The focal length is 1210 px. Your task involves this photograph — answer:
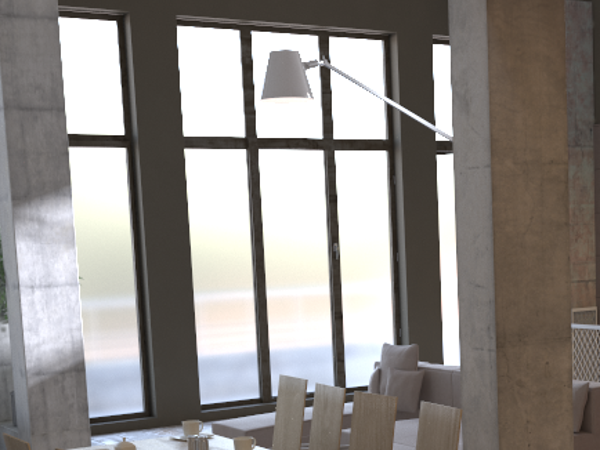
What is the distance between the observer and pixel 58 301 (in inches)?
412

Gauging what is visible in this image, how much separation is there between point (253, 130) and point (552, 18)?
7494 millimetres

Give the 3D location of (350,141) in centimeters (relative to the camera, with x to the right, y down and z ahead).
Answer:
(60, -95, 1437)

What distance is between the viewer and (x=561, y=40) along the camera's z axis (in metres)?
6.55

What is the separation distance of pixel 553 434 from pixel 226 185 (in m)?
7.65

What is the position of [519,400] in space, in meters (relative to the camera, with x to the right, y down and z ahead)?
(1.17, 0.93, 6.36)

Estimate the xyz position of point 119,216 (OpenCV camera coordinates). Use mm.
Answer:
(-1855, -65, 13057)

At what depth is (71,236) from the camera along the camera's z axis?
1052cm

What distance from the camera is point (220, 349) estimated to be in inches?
533

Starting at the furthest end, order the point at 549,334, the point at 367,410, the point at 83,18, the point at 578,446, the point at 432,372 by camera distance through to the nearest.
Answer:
the point at 83,18 → the point at 432,372 → the point at 578,446 → the point at 549,334 → the point at 367,410

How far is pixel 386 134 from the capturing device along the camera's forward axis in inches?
577

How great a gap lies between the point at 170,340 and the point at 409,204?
3.39 metres

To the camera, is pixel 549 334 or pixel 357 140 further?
pixel 357 140

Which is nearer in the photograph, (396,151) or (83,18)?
(83,18)

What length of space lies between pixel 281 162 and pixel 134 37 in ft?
6.90

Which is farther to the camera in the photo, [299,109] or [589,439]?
[299,109]

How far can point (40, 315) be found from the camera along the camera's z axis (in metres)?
10.4

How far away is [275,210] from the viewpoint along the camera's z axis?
45.7ft

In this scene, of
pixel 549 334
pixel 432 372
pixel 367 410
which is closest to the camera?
pixel 367 410

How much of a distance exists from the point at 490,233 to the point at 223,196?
752 centimetres

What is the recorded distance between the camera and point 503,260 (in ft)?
20.8

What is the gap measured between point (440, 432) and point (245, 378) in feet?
28.3

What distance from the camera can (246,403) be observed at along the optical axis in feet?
44.7
